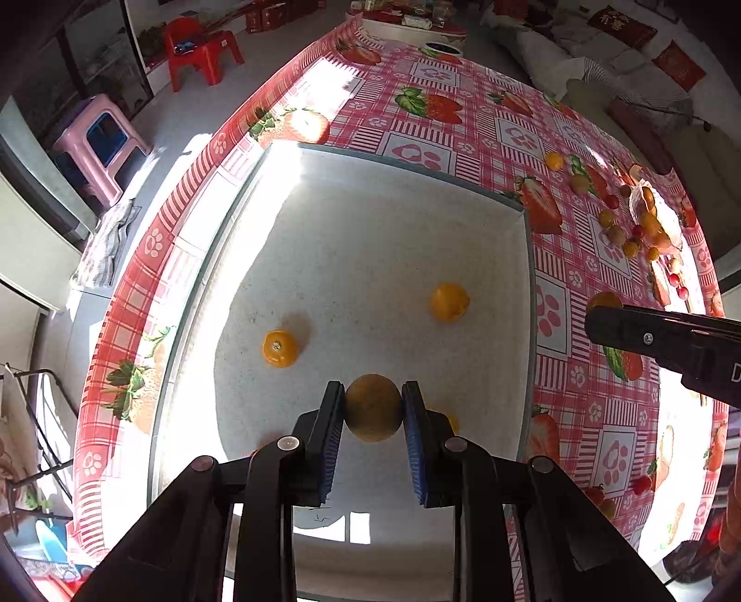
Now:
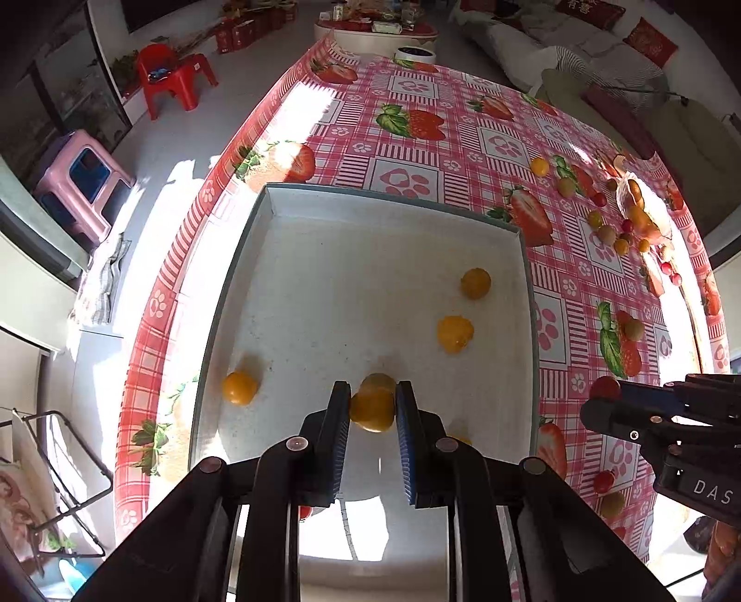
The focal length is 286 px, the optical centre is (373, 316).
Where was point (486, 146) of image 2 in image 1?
[502, 135]
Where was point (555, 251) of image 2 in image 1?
[563, 241]
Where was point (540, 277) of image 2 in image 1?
[546, 263]
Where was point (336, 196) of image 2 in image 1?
[344, 158]
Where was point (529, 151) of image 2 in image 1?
[544, 146]
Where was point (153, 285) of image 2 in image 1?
[152, 222]
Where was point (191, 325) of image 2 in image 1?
[184, 269]
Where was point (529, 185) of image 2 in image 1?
[542, 177]
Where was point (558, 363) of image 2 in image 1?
[558, 352]
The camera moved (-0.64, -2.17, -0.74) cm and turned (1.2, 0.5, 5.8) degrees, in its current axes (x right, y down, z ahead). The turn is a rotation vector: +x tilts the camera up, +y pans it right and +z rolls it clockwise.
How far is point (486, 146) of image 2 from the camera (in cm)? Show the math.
Same point in image 1: (502, 135)
Lens distortion: too large to triangulate
Depth: about 29.1 cm
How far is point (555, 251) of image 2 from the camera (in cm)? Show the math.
Same point in image 1: (563, 241)
Lens distortion: too large to triangulate
Depth: about 24.4 cm
